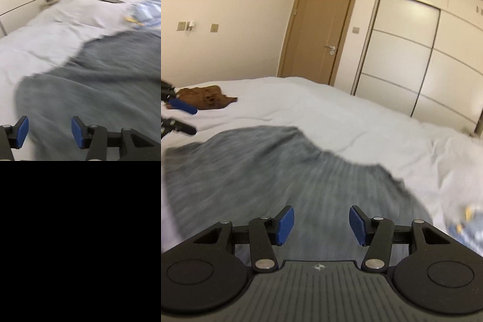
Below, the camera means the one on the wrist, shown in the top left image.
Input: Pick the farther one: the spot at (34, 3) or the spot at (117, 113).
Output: the spot at (34, 3)
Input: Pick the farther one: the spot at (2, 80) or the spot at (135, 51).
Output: the spot at (2, 80)
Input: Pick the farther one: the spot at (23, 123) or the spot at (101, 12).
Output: the spot at (101, 12)
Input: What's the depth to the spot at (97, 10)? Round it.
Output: 29 in
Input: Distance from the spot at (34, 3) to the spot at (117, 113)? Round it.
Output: 98 in
